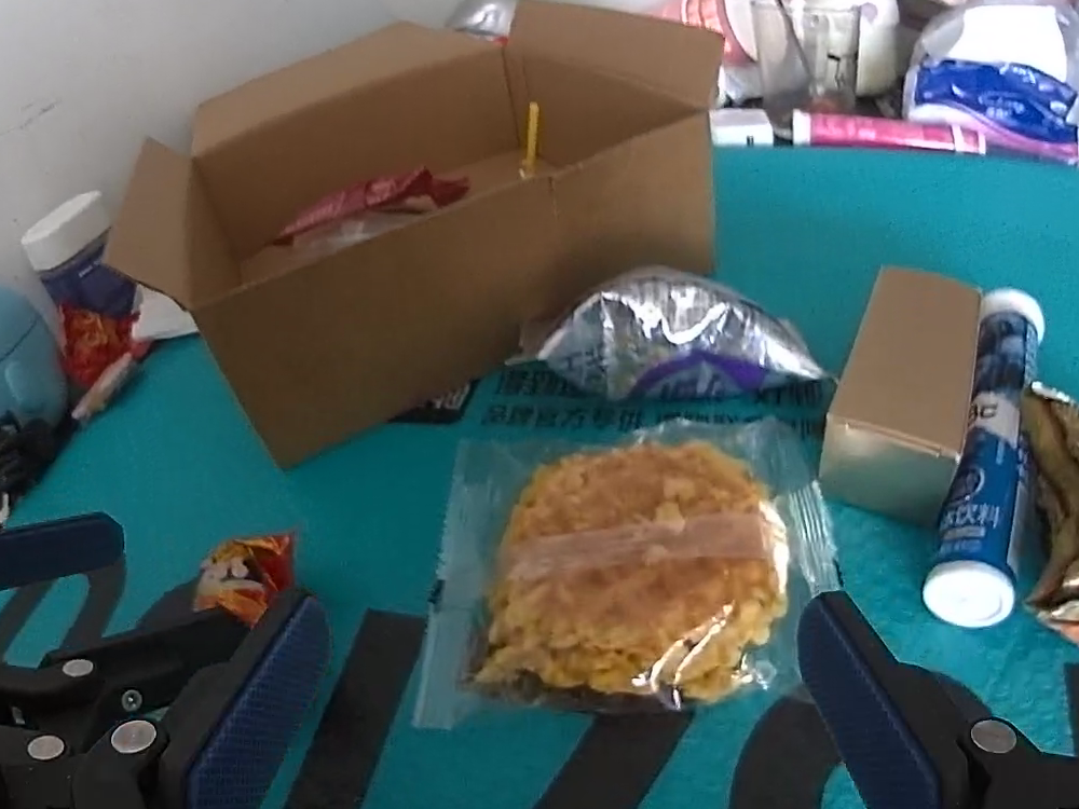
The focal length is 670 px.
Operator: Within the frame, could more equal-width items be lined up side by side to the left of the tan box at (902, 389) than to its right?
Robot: yes
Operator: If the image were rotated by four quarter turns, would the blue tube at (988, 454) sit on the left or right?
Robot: right
